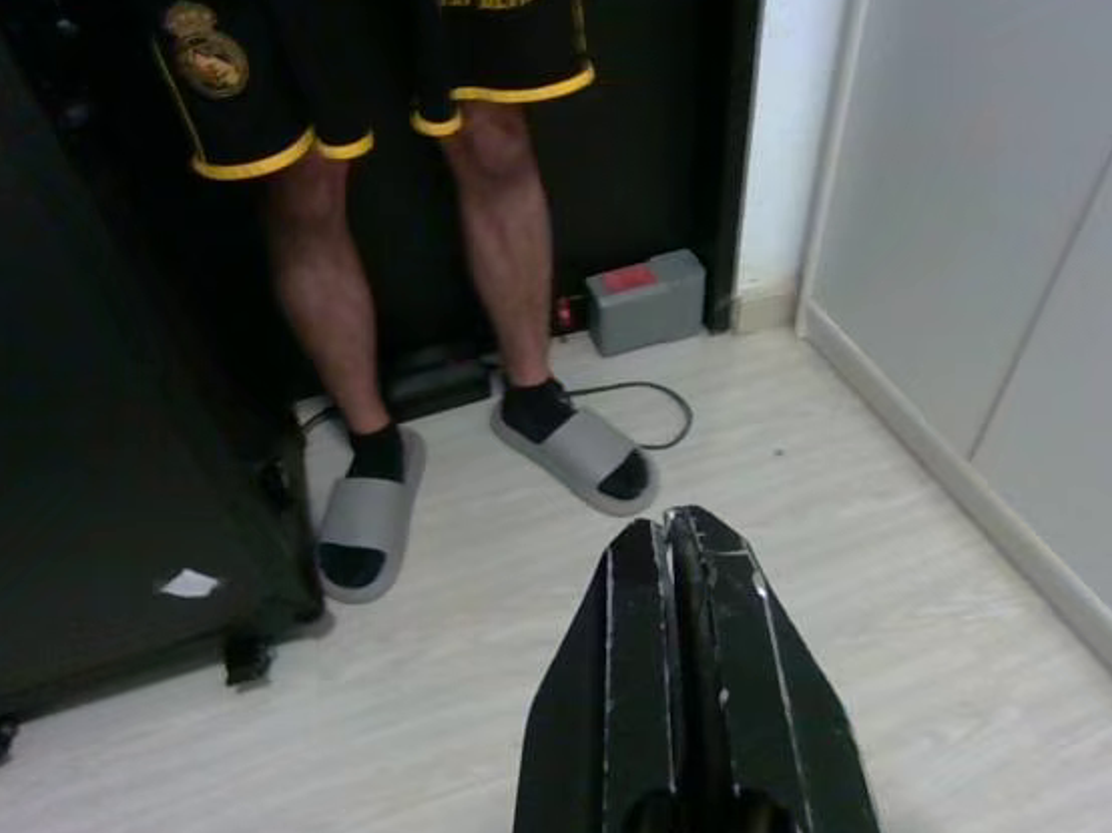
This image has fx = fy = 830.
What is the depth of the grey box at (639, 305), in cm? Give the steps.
True size: about 17.5 cm
Endpoints: (591, 319), (703, 288)
Apparent size = sqrt((703 - 591)^2 + (319 - 288)^2) = 116 px
Depth = focal length * true size / apparent size = 830 * 17.5 / 116 = 125.2 cm
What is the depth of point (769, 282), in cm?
127.4
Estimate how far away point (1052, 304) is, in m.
0.82
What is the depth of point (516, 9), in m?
0.70
